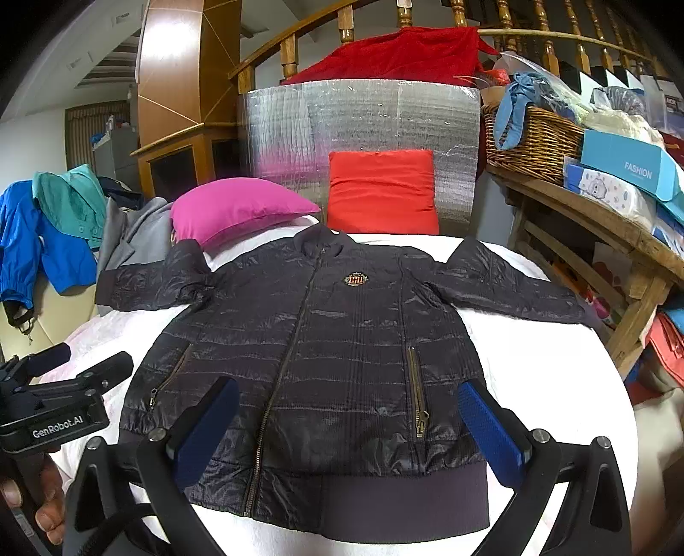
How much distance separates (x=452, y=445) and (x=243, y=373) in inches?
10.69

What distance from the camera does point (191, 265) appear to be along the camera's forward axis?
48.3 cm

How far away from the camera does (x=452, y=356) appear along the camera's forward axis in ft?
1.056

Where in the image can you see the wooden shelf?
(599, 214)

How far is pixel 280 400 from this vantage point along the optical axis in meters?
0.289

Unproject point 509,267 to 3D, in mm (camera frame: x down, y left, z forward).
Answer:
(-64, -335, 461)

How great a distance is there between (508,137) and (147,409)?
0.924m

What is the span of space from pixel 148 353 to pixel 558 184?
97.9 centimetres

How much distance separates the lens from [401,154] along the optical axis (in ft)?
2.867

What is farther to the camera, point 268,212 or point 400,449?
point 268,212

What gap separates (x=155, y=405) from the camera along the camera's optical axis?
0.786ft

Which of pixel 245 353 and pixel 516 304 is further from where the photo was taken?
pixel 516 304

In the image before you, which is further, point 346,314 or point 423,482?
point 346,314

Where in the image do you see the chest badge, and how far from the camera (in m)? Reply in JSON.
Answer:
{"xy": [356, 280], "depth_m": 0.500}

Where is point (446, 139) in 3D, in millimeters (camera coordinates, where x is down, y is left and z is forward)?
(-612, -389, 826)

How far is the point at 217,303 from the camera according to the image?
45.6 centimetres

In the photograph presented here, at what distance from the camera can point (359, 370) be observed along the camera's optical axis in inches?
12.72

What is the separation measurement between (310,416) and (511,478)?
0.806ft

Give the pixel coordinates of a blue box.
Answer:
(629, 167)

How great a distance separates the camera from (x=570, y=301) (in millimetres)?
421
